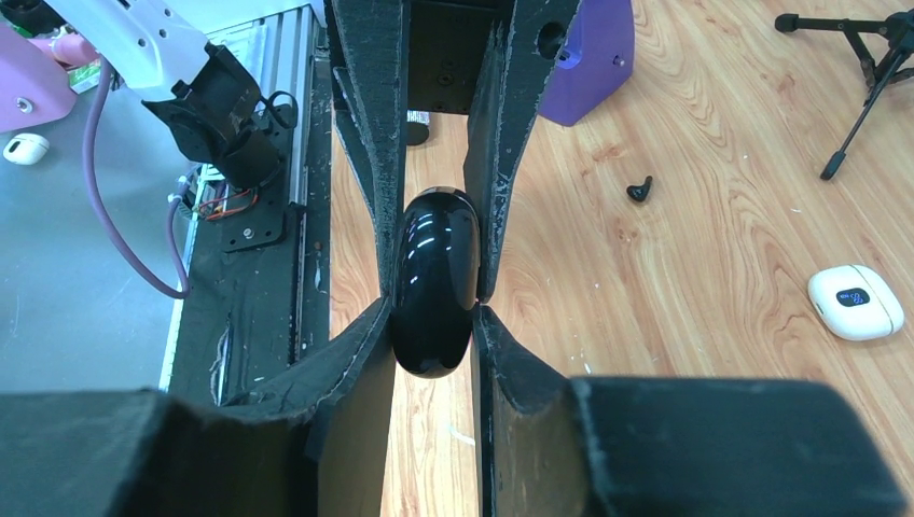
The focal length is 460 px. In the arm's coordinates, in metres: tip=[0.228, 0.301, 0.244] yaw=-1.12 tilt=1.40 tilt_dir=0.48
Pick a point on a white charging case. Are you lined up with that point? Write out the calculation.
White charging case: at (855, 301)
Going straight down, the gripper lands at: (433, 311)
Offset right in the image ≈ 0.251 m
Offset up in the image ≈ 0.073 m
Image right, in the arm's axes = (cos(yaw), sin(yaw)) = (cos(-1.12), sin(-1.12)) = (0.436, -0.900)
Image up, in the arm's axes = (-sin(yaw), cos(yaw)) = (0.900, 0.436)
Move = offset right × image right + offset up × image up = 0.251 × (0.436, -0.900) + 0.073 × (0.900, 0.436) = (0.175, -0.194) m
Target = tip + move = (0.228, 0.301) + (0.175, -0.194) = (0.403, 0.107) m
Distance to move = √(0.175² + (-0.194)²) = 0.261 m
Lined up (within 0.02 m)? 0.261 ≥ 0.02, so no
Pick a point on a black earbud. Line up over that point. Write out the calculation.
Black earbud: at (636, 191)
Going straight down, the gripper lands at: (433, 311)
Offset right in the image ≈ 0.131 m
Offset up in the image ≈ 0.195 m
Image right, in the arm's axes = (cos(yaw), sin(yaw)) = (cos(-1.12), sin(-1.12)) = (0.436, -0.900)
Image up, in the arm's axes = (-sin(yaw), cos(yaw)) = (0.900, 0.436)
Move = offset right × image right + offset up × image up = 0.131 × (0.436, -0.900) + 0.195 × (0.900, 0.436) = (0.233, -0.033) m
Target = tip + move = (0.228, 0.301) + (0.233, -0.033) = (0.461, 0.268) m
Distance to move = √(0.233² + (-0.033)²) = 0.235 m
Already lined up (within 0.02 m)? 0.235 ≥ 0.02, so no
